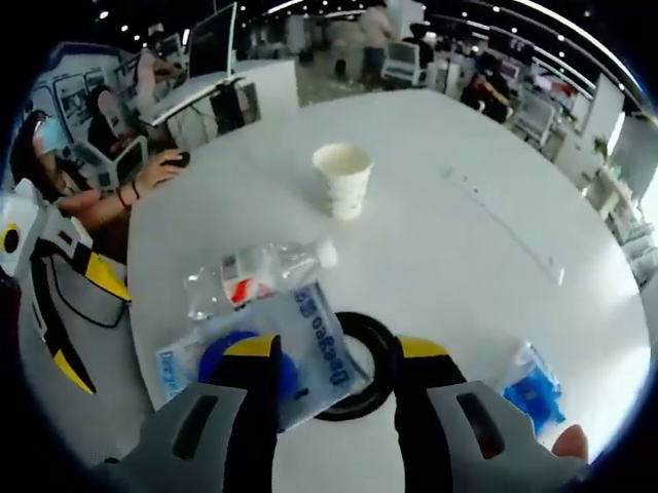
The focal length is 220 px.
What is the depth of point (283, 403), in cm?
13.8
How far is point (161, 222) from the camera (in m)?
0.303
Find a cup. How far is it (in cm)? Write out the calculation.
Pixel: (342, 180)
Endpoints: (327, 186), (371, 169)
Size in the image = √((371 − 327)² + (186 − 169)²) = 47 px
Physical size ≈ 5.3 cm
Distance from the camera = focal length × physical size / size in the image = 220 × 5.3 / 47 = 24.8 cm
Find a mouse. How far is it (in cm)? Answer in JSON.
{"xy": [178, 162], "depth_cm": 37.9}
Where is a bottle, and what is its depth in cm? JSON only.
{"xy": [258, 275], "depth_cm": 18.8}
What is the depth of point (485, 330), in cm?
19.3
